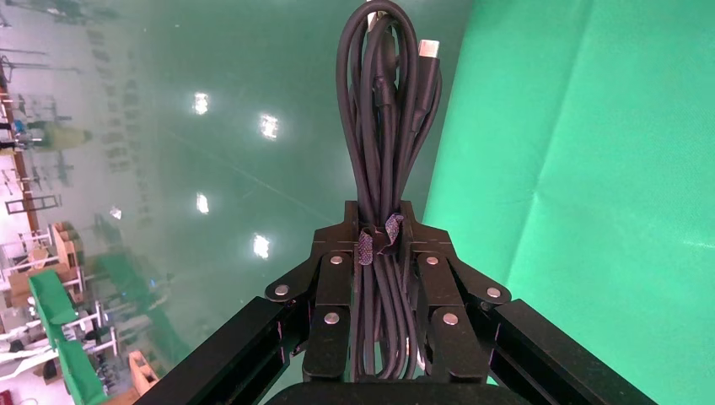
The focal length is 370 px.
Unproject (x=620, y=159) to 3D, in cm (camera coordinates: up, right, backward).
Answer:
(4.1, 23.0, -32.0)

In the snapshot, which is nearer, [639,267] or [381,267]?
[381,267]

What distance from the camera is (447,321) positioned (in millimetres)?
94

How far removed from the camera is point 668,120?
0.963ft

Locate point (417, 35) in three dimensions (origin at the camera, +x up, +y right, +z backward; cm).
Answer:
(19.1, 6.6, -40.8)

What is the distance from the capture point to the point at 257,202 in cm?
68.6

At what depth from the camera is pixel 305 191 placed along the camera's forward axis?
0.589 meters

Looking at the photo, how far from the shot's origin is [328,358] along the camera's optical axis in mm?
82

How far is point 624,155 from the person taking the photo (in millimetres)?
317

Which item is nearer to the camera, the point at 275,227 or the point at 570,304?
the point at 570,304

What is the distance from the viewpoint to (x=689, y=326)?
0.316 m

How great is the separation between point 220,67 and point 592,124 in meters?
0.595

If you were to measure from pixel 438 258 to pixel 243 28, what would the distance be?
0.602 metres

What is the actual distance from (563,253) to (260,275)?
556mm

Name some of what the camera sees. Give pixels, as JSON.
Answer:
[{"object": "data cable", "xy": [383, 110]}]

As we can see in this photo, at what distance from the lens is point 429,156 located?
433mm

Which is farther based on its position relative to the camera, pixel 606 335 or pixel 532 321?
pixel 606 335

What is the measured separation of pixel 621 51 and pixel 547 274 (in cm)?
21.5
